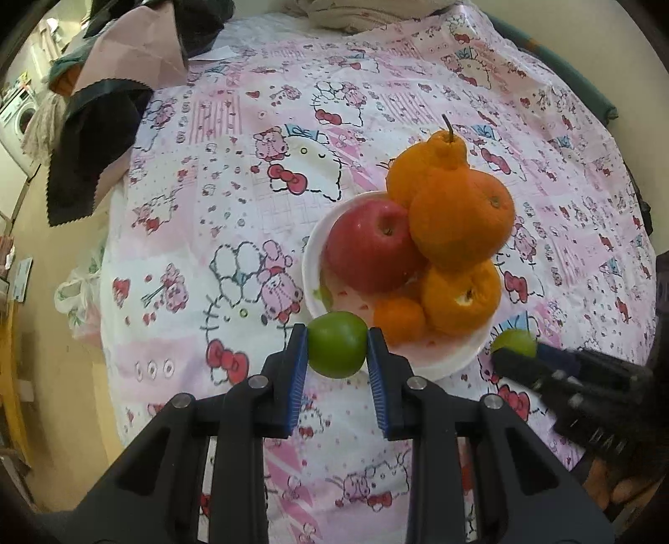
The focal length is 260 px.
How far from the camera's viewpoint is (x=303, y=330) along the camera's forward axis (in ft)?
0.375

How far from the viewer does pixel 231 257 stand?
0.237m

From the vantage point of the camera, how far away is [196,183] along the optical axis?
0.266 metres

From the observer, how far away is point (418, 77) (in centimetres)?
42.8

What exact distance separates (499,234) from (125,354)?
1.096ft

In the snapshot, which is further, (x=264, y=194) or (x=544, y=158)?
(x=544, y=158)

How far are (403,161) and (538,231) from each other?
0.254 metres

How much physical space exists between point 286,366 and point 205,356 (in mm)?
152

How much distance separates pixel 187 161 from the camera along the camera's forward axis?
27.8 centimetres

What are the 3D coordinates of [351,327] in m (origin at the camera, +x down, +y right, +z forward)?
(0.028, 0.007, 0.118)

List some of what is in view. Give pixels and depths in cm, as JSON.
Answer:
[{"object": "white plate", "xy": [310, 259], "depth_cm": 23.0}, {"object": "red apple", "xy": [370, 246], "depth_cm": 19.4}, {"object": "patterned worktop", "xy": [217, 234], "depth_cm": 24.4}, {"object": "green fruit", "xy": [337, 344], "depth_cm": 11.3}]

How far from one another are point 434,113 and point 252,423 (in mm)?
496

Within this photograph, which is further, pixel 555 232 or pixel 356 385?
pixel 555 232

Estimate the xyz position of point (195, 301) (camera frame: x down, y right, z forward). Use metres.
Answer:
(0.031, -0.132, 0.216)

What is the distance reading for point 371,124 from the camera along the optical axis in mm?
353

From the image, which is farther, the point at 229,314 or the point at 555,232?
the point at 555,232

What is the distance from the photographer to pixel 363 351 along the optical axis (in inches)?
4.65

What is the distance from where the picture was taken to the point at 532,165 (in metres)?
0.353
